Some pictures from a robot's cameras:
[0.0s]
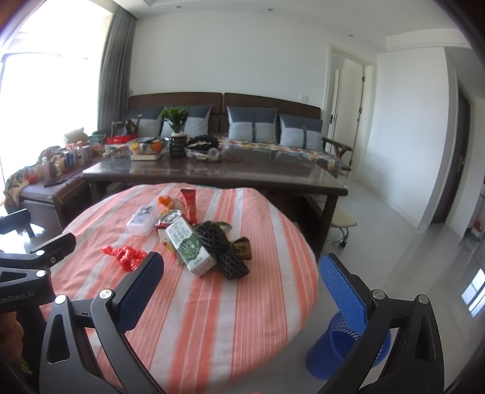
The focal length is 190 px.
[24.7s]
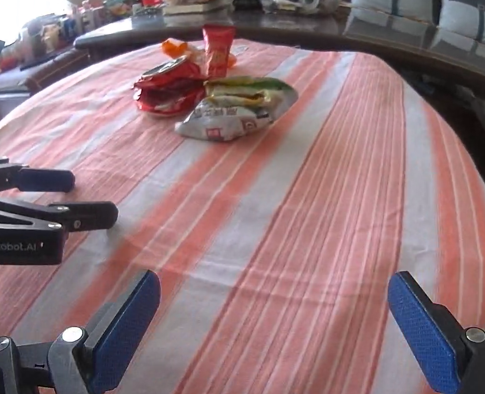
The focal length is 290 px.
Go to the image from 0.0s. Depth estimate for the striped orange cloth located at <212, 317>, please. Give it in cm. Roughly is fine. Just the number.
25
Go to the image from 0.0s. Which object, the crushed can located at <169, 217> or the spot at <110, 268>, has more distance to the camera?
crushed can located at <169, 217>
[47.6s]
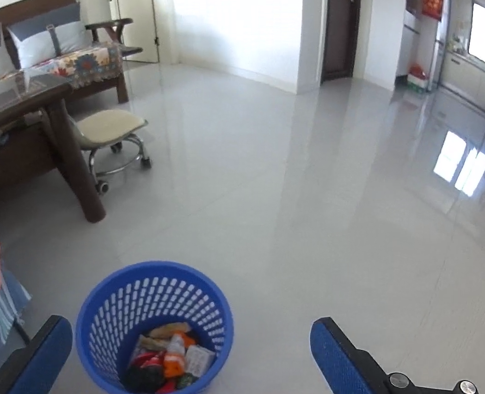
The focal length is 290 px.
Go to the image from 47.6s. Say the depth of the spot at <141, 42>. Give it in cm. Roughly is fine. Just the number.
273
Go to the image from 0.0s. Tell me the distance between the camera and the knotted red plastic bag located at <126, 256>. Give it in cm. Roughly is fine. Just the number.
30
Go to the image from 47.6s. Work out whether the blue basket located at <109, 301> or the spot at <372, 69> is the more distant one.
spot at <372, 69>
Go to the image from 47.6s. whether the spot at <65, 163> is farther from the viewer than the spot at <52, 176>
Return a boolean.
False
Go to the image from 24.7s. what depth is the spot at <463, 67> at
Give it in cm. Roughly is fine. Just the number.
40
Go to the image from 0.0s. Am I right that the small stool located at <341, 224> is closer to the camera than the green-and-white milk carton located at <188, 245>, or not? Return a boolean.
False
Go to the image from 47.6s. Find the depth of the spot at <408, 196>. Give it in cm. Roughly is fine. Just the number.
118
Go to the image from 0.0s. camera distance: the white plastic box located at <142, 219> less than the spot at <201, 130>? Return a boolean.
True
